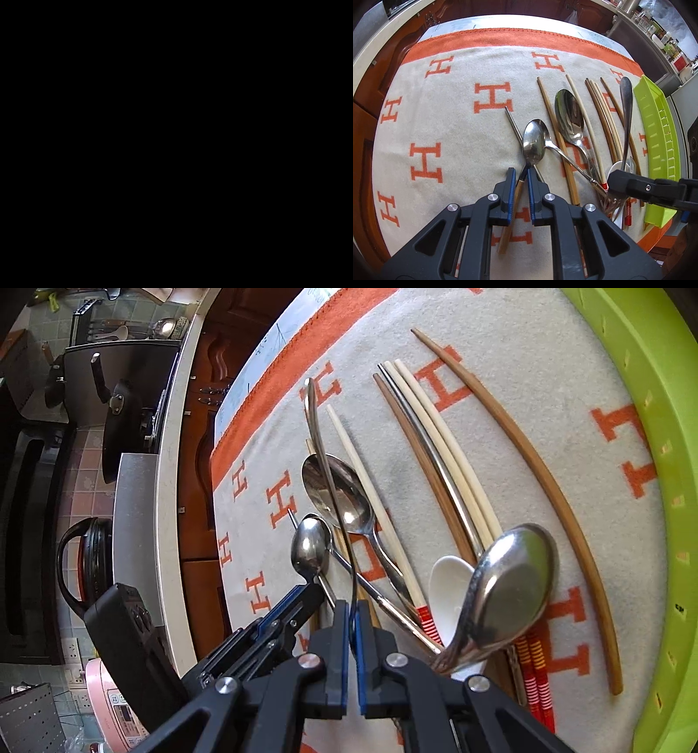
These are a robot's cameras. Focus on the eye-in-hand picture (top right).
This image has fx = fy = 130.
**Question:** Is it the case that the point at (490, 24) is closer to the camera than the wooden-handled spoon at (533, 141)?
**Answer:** No.

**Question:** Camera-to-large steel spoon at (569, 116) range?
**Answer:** Around 136 millimeters.

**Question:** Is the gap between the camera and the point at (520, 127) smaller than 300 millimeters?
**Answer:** Yes.

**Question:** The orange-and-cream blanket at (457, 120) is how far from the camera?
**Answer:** Around 138 millimeters.

